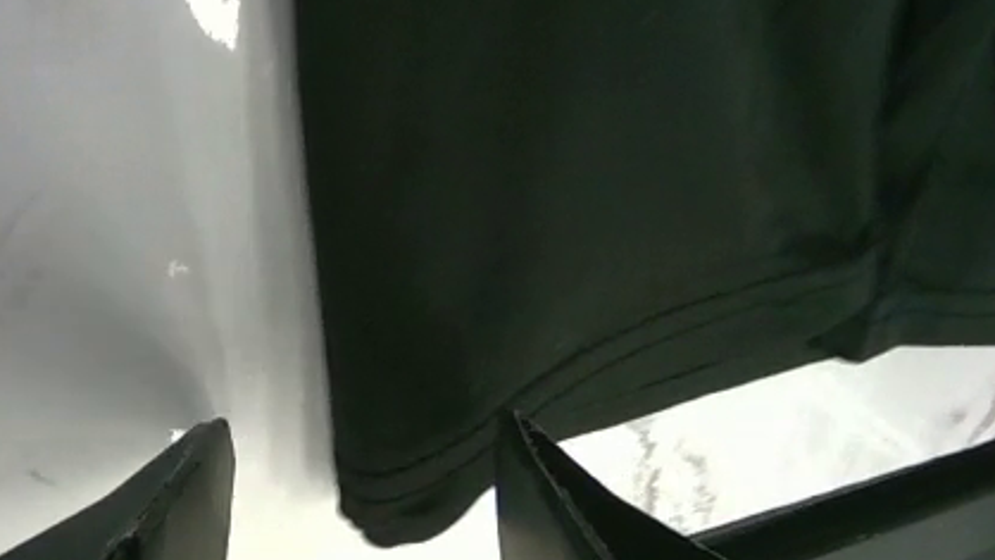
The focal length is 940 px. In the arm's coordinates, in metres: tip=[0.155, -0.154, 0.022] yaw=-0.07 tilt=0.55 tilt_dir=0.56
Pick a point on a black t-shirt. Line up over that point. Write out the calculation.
Black t-shirt: pixel (705, 60)
Where the gripper would land: (340, 421)
Offset right in the image ≈ 0.064 m
Offset up in the image ≈ 0.052 m
Image right, in the arm's axes = (cos(yaw), sin(yaw)) = (cos(-0.07), sin(-0.07)) = (0.998, -0.070)
Image up, in the arm's axes = (-sin(yaw), cos(yaw)) = (0.070, 0.998)
Move = offset right * image right + offset up * image up = 0.064 * (0.998, -0.070) + 0.052 * (0.070, 0.998) = (0.068, 0.047) m
New position = tip + move = (0.155, -0.154) + (0.068, 0.047) = (0.223, -0.107) m
Length of the move = sqrt(0.068^2 + 0.047^2) = 0.083 m
Lined up to begin with (within 0.02 m)? 0.083 >= 0.02, so no
